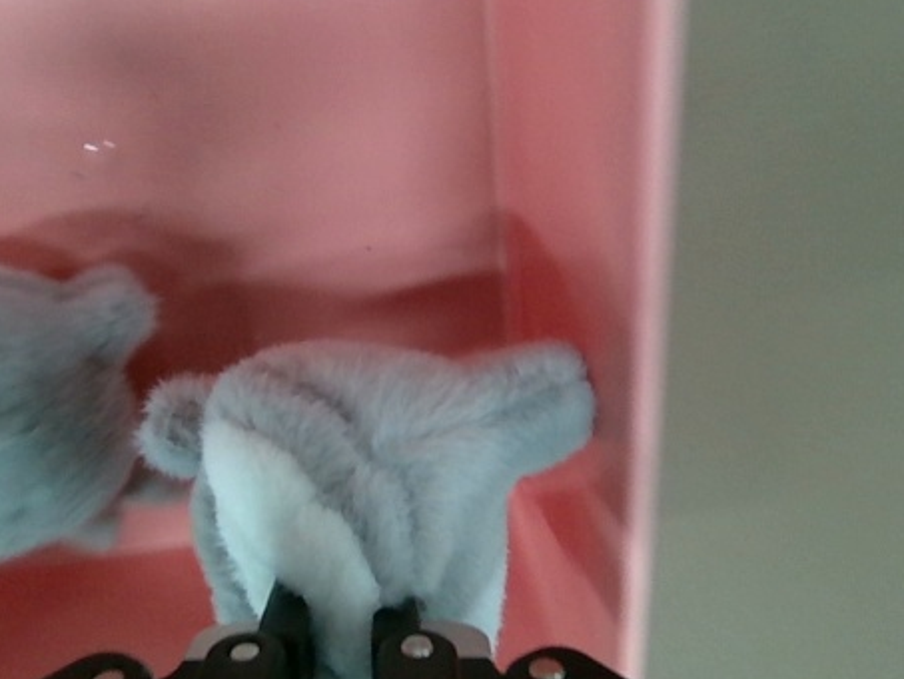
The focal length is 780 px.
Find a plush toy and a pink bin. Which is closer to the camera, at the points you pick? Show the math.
Plush toy: at (358, 470), depth ≈ 14.9 cm
Pink bin: at (340, 76), depth ≈ 20.6 cm
Depths: 14.9 < 20.6
Closer: plush toy
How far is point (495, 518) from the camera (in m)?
0.160
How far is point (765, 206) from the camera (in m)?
0.234
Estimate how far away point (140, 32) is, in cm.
19.8
